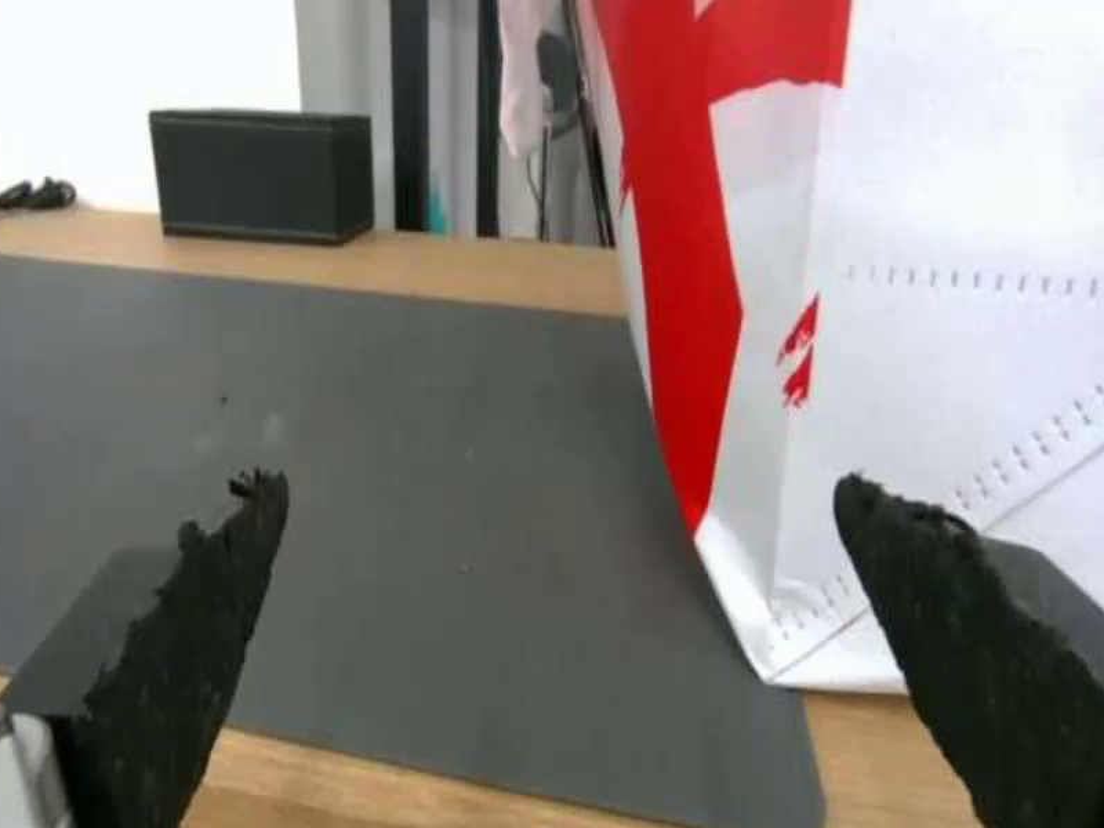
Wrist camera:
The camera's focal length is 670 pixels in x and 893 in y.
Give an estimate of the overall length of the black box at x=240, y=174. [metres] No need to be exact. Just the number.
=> 0.23
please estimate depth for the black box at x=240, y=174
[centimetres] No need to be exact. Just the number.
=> 71
